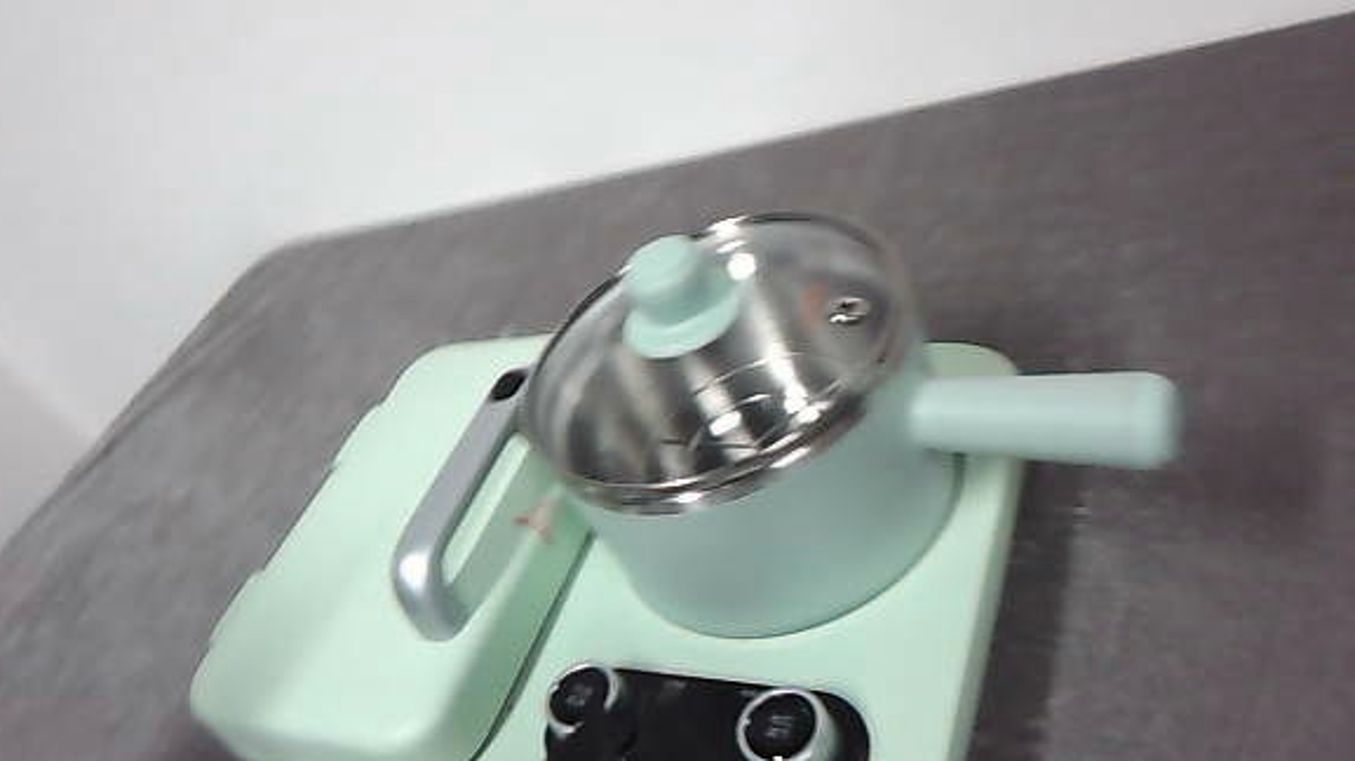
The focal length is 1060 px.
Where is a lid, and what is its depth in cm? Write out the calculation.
Location: (726, 358)
Edges: (548, 457), (891, 252)
Apparent span = sqrt((891 - 548)^2 + (457 - 252)^2) = 400 px
Real span: about 14.9 cm
Distance from the camera = focal length * real span / apparent span = 1060 * 14.9 / 400 = 39.5 cm
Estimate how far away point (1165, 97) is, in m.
0.628
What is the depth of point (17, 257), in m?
1.340
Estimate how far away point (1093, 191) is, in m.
0.601
